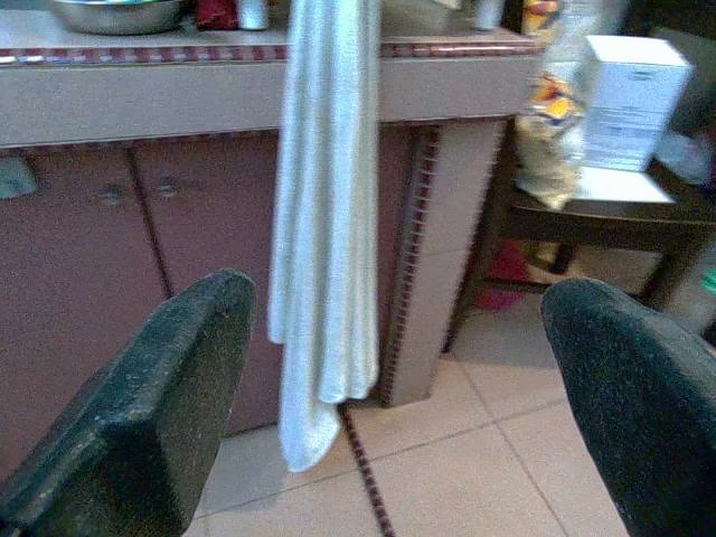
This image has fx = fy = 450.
Looking through the camera, the hanging white towel @ (327, 224) is about 19.1 inches away.
Looking through the camera, the surface at (299, 519) is about 31.4 inches away.
Looking through the camera, the surface at (129, 364) is about 2.5 inches away.
